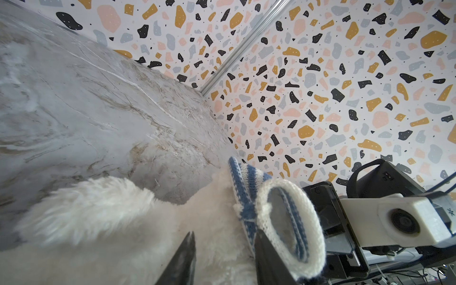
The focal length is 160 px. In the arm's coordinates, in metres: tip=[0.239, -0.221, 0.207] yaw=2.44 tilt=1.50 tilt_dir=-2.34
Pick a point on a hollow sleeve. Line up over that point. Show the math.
Hollow sleeve: at (313, 222)
Spot straight below the gripper: below the image
Error right in the image ≈ 0.035 m
Error up in the image ≈ 0.008 m
Image right, in the arm's axes = (cos(yaw), sin(yaw)) = (cos(2.44), sin(2.44)) = (-0.764, 0.645)
Image up, in the arm's axes = (-sin(yaw), cos(yaw)) = (-0.645, -0.764)
Move = error right × image right + error up × image up = 0.035 × (-0.764, 0.645) + 0.008 × (-0.645, -0.764) = (-0.032, 0.016) m
Target = tip + move = (0.239, -0.221) + (-0.032, 0.016) = (0.207, -0.205) m
Length of the move = √((-0.032)² + 0.016²) = 0.036 m
Lined up to begin with (within 0.02 m)? 0.036 ≥ 0.02, so no
